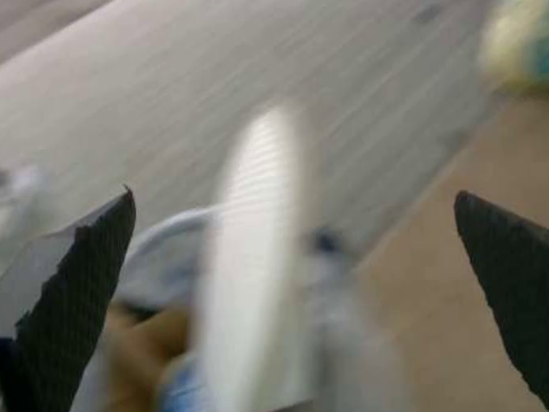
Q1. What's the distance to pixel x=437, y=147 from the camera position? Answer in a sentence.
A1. From the viewpoint of this photo, pixel x=437, y=147 is 841 mm away.

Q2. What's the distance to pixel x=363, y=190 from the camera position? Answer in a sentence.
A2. From the viewpoint of this photo, pixel x=363, y=190 is 817 mm away.

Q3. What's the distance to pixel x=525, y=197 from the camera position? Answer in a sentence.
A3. From the viewpoint of this photo, pixel x=525, y=197 is 701 mm away.

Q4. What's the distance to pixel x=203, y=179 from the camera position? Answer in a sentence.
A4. From the viewpoint of this photo, pixel x=203, y=179 is 957 mm away.

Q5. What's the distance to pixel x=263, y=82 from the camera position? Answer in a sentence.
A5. From the viewpoint of this photo, pixel x=263, y=82 is 1186 mm away.

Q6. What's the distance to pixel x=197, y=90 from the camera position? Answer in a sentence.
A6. From the viewpoint of this photo, pixel x=197, y=90 is 1252 mm away.

